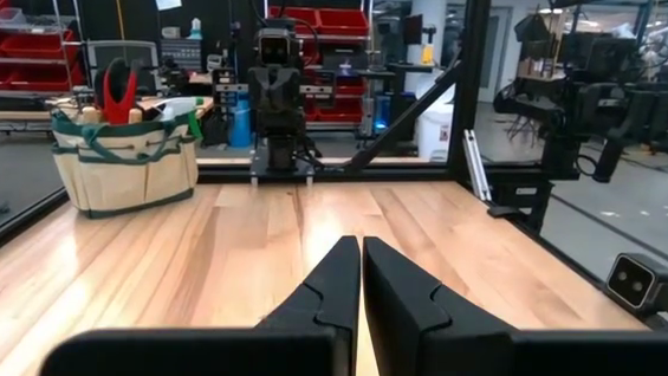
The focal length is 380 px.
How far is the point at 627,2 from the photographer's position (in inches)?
191.45

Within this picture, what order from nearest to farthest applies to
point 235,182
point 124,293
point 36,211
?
1. point 124,293
2. point 36,211
3. point 235,182

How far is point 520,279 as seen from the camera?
1.483 ft

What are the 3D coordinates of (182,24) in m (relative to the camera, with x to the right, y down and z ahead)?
(-1.768, -1.913, 4.417)

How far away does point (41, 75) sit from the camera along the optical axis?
4.073m

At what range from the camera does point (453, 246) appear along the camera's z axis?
525 mm

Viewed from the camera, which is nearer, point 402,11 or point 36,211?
point 36,211

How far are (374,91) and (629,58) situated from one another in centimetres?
366.5

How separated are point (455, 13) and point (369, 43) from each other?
106.4 centimetres

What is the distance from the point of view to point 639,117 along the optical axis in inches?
24.92

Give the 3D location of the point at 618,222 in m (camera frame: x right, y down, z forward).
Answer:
(2.025, 0.248, 2.727)

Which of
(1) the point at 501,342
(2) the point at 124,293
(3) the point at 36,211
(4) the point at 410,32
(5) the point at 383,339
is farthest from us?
(4) the point at 410,32

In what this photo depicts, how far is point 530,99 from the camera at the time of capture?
0.907 meters

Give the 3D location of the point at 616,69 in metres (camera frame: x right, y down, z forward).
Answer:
(0.508, -0.214, 0.691)

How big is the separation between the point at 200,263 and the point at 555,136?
74.6 cm

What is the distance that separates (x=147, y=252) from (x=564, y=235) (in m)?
2.675

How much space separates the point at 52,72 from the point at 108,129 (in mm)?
4657

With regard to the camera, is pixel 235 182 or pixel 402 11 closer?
pixel 235 182

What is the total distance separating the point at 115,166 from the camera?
53.9cm

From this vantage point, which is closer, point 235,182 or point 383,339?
point 383,339

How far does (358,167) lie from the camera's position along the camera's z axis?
77.3 centimetres

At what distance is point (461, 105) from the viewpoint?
752 millimetres

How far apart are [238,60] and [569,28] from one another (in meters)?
4.163
